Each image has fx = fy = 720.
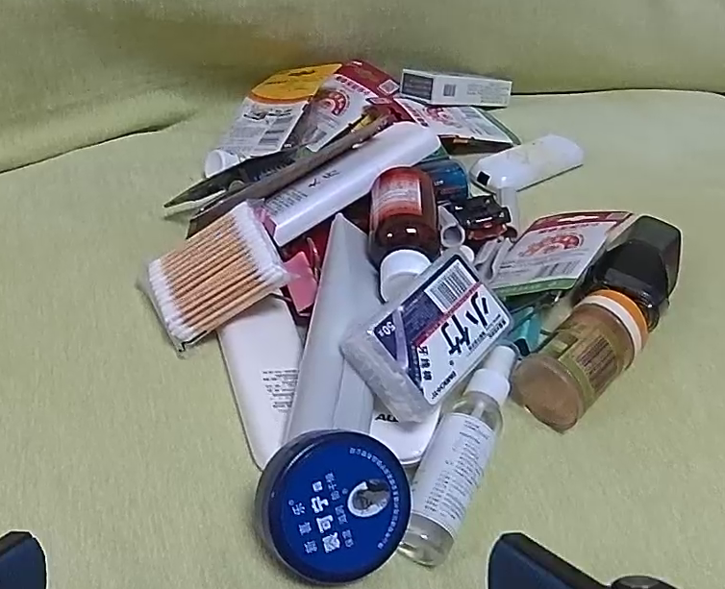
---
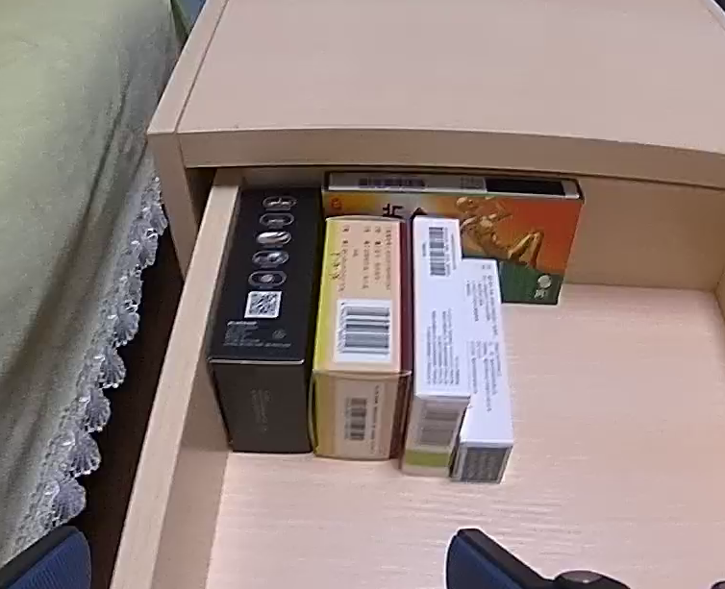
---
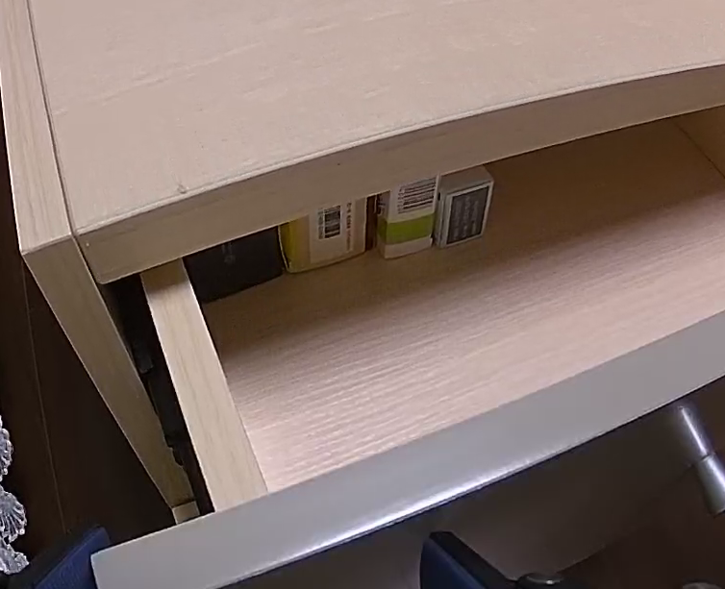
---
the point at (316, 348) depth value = 328 millimeters
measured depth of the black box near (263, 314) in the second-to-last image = 338 millimeters
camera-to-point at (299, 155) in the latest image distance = 225 millimeters
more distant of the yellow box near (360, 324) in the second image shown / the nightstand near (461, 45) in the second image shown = The nightstand
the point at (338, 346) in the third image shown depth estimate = 328 millimeters
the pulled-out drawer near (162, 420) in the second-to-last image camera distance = 290 millimeters
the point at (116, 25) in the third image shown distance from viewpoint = 279 millimeters
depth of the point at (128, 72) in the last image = 256 millimeters
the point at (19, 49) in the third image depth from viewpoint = 272 millimeters
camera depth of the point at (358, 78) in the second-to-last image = 395 millimeters
